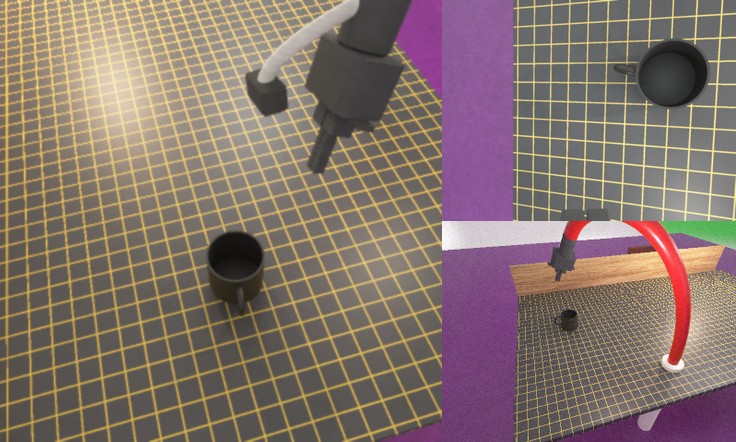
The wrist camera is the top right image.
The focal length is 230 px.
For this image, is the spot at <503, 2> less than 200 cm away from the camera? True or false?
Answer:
True.
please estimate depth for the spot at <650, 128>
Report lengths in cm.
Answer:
38.0 cm.
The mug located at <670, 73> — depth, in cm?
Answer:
36.2 cm.
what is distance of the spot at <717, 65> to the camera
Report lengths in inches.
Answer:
13.7 in.
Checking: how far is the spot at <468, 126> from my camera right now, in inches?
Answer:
47.8 in.
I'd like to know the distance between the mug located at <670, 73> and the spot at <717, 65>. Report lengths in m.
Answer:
0.069 m.
